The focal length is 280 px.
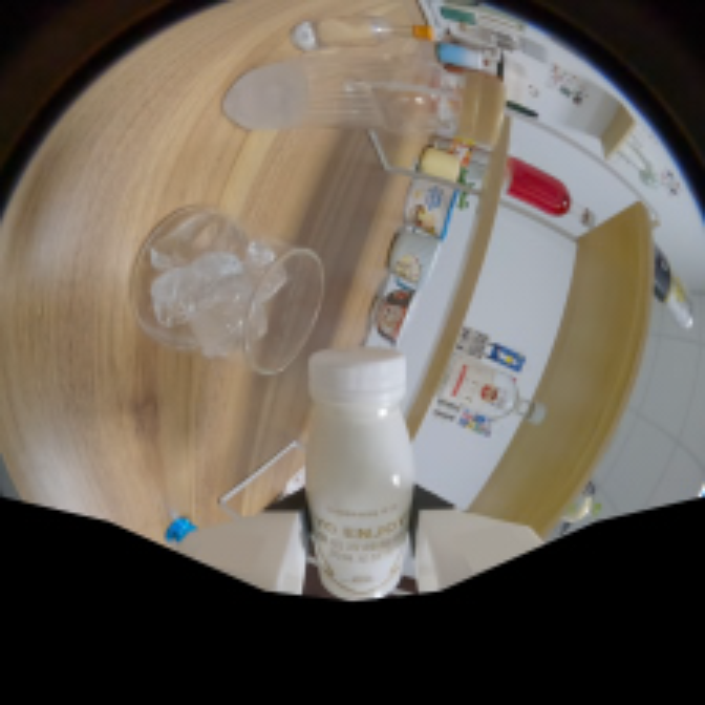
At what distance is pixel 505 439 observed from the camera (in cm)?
187.0

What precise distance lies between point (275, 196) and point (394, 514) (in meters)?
0.22

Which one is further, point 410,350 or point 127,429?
point 410,350

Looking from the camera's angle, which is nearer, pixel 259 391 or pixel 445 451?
pixel 259 391

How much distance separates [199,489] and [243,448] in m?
0.08

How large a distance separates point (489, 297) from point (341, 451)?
201.3 centimetres

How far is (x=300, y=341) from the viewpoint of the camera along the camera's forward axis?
0.498 ft

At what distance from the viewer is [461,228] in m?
1.77

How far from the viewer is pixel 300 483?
615 millimetres

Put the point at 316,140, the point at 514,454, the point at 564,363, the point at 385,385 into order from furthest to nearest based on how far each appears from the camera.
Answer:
the point at 514,454, the point at 564,363, the point at 316,140, the point at 385,385

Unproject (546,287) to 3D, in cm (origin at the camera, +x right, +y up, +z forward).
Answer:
(144.9, 49.9, 164.0)

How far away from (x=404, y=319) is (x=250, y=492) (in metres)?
0.43

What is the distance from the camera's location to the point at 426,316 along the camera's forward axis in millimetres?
1940

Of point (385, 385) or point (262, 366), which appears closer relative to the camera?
point (385, 385)

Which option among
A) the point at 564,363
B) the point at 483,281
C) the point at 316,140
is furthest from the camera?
the point at 483,281

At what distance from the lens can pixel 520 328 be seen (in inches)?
68.67

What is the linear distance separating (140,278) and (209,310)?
0.160ft

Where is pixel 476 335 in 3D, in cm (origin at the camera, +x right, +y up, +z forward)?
(89.8, 13.9, 184.8)

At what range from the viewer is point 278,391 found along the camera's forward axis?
0.33m

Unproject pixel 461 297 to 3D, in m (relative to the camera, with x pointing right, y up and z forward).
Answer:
(0.070, 0.037, 0.166)

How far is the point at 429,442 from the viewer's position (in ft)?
6.71

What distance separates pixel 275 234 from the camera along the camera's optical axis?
0.671 feet

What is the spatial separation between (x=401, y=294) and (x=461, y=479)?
202.1 centimetres
